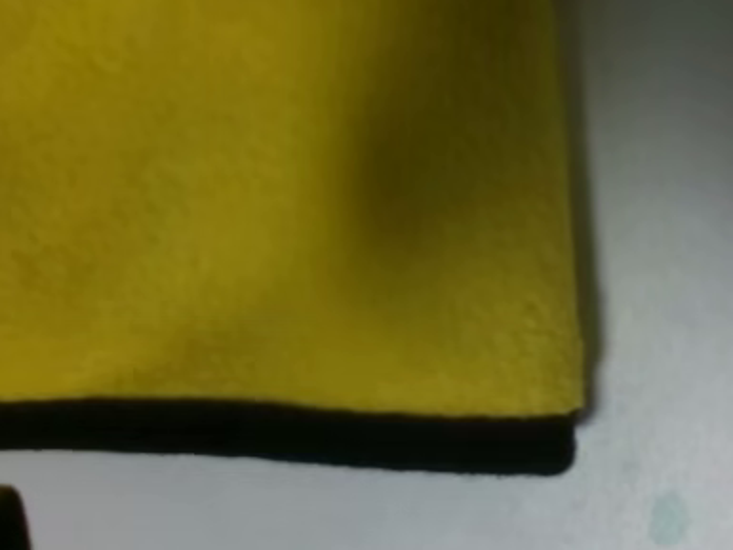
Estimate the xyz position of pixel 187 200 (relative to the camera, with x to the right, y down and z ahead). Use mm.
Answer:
(-31, -13, 206)

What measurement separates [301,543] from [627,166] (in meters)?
0.09

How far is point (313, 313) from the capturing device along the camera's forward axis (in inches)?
7.84

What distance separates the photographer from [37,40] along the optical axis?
216mm

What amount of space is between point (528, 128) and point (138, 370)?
0.09m

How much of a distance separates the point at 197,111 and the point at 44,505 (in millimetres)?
91

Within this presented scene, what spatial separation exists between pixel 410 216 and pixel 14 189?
3.18 inches

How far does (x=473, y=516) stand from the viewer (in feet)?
0.65

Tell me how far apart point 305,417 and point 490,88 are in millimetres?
68

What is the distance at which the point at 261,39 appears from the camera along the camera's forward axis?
0.19 m

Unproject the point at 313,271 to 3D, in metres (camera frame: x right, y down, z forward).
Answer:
(-0.009, -0.001, 0.197)

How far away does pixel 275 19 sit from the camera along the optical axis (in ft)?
0.63

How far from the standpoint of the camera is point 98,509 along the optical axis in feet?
0.77

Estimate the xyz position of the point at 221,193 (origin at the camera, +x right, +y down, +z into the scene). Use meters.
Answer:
(-0.025, -0.014, 0.202)

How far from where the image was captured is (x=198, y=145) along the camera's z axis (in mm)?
203

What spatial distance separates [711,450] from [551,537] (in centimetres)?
3.2

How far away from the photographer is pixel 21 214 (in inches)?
8.75

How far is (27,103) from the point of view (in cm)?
21.9
